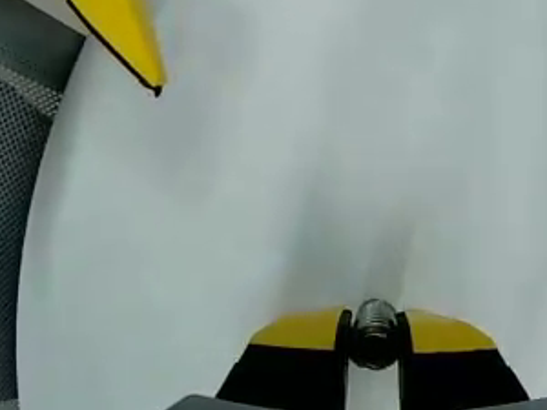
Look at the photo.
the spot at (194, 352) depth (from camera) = 18 centimetres.
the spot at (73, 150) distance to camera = 21 centimetres.
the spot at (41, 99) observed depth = 22 centimetres.
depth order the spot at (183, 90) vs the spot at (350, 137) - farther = The spot at (183, 90).
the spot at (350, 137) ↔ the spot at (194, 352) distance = 13 centimetres.
